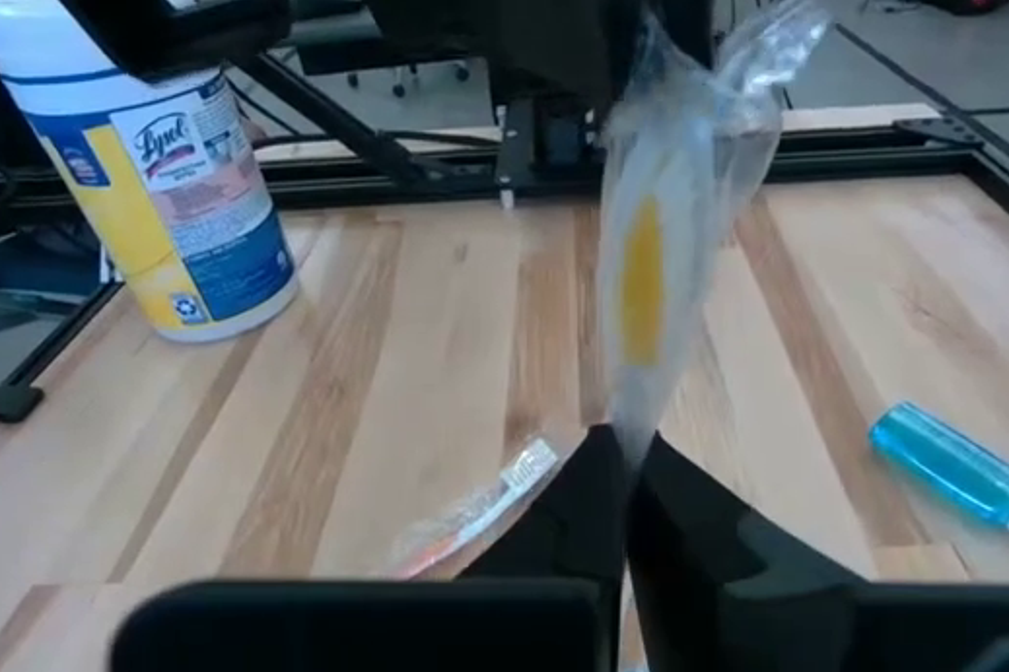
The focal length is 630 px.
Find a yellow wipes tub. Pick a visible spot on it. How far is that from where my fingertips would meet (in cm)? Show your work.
Where the fingertips would meet: at (623, 452), depth: about 10.9 cm
Yellow wipes tub: at (164, 177), depth: about 36.6 cm
Forward = object depth - fingertip depth = 36.6 - 10.9 = 25.7 cm
Right of the fingertips: about -24.3 cm
Down from the fingertips: about -11.6 cm
Straight-line distance = sqrt(forward^2 + right^2 + down^2) = sqrt(25.7^2 + (-24.3)^2 + (-11.6)^2) = 37.2 cm
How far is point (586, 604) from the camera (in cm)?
3.5
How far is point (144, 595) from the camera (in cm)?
29.2
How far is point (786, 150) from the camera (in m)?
0.61
